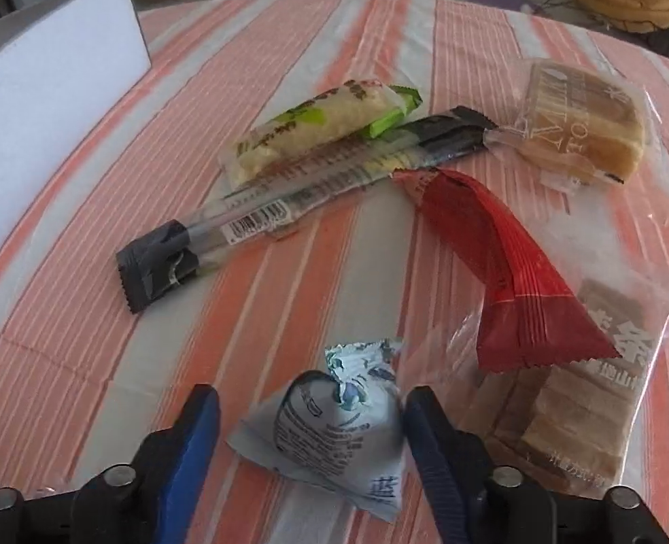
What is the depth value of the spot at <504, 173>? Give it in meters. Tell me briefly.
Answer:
The depth of the spot at <504, 173> is 0.209 m.
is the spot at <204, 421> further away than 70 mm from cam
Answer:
yes
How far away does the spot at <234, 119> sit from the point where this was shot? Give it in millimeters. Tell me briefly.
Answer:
The estimated depth of the spot at <234, 119> from the camera is 250 mm.
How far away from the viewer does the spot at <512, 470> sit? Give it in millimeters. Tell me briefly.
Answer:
From where the picture was taken, the spot at <512, 470> is about 75 mm away.
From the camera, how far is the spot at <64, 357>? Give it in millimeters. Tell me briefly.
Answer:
The range from the camera to the spot at <64, 357> is 152 mm.
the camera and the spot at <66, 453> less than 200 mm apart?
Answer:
yes
